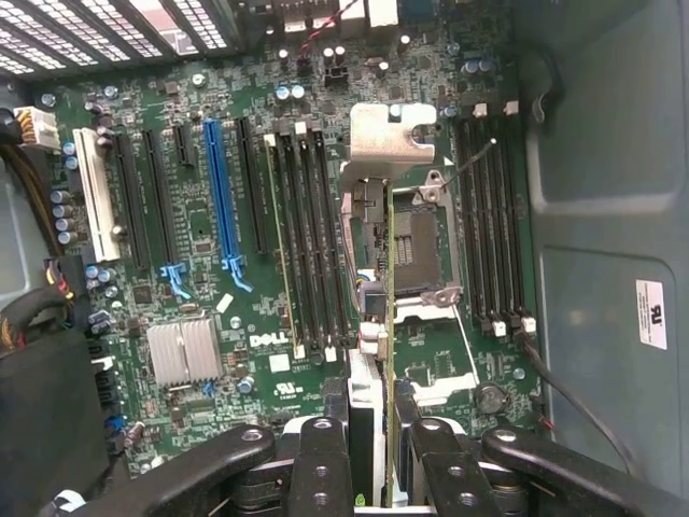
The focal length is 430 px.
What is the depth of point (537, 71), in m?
0.265
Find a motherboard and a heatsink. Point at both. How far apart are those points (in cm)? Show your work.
Motherboard: at (211, 228), depth ≈ 29.1 cm
Heatsink: at (185, 354), depth ≈ 28.9 cm
Gap in the image plane ≈ 8.8 cm
Depth gap = 29.1 − 28.9 = 0.2 cm
Straight-line distance = √(gap in the image plane² + depth gap²) = √(8.8² + 0.2²) = 8.8 cm
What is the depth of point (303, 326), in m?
0.294
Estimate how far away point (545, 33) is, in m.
0.251
